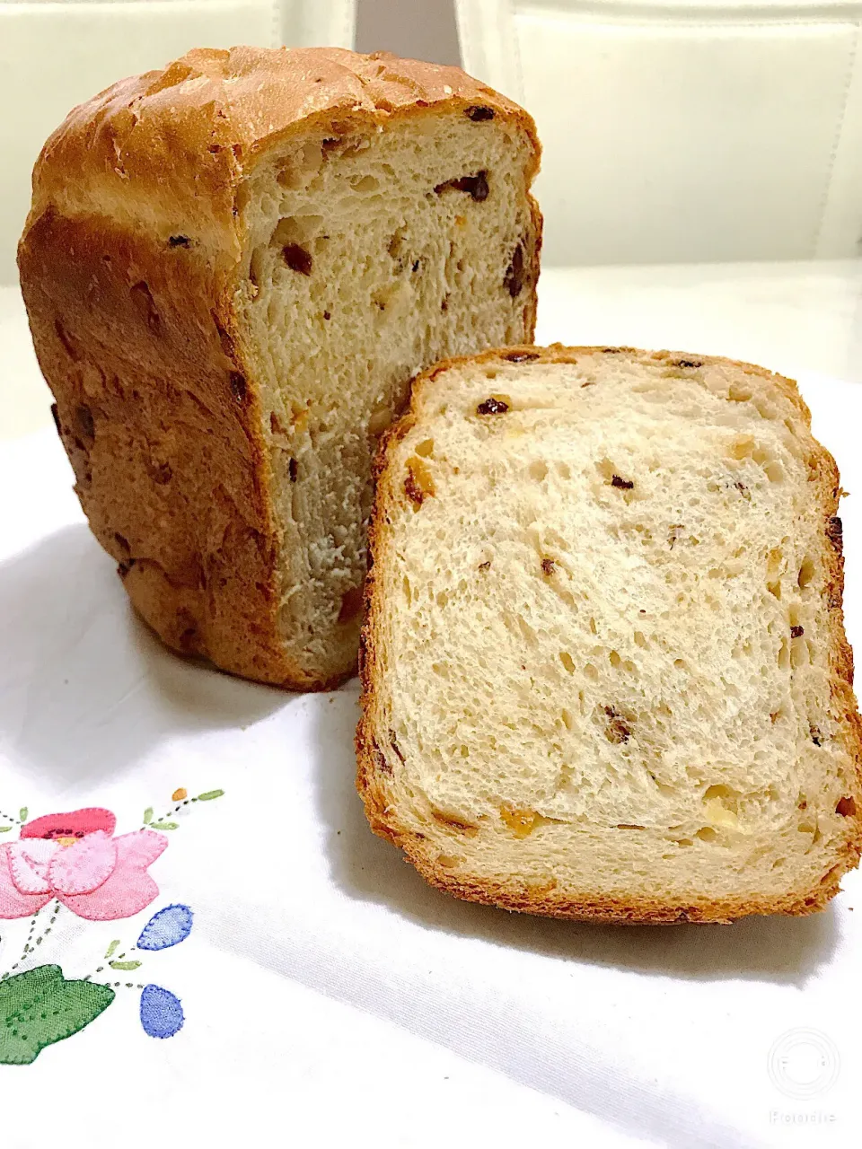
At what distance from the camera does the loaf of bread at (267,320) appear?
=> About 15.3 inches
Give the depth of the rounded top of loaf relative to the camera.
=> About 14.3 inches
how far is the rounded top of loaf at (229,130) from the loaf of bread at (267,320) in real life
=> About 1.9 inches
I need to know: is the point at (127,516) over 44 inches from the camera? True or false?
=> False
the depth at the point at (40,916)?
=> About 14.3 inches
